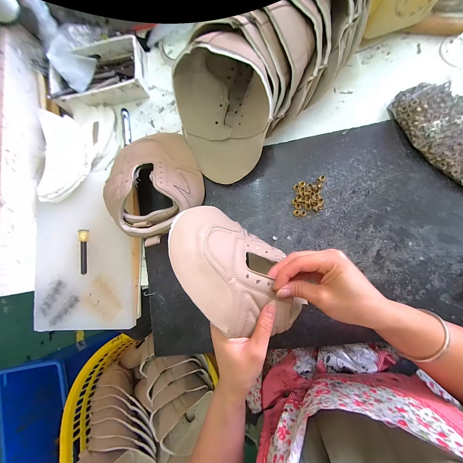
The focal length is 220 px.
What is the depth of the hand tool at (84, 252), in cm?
40.7
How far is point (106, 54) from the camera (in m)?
0.41
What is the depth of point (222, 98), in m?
0.27
